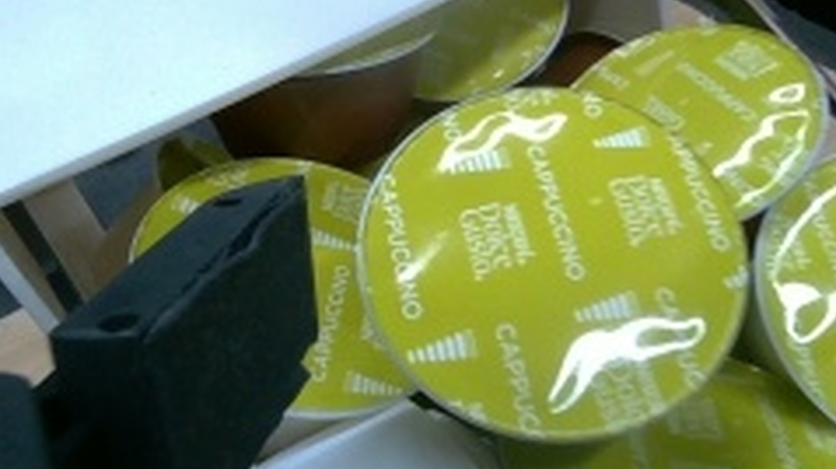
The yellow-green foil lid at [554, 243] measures 0.052 metres across.
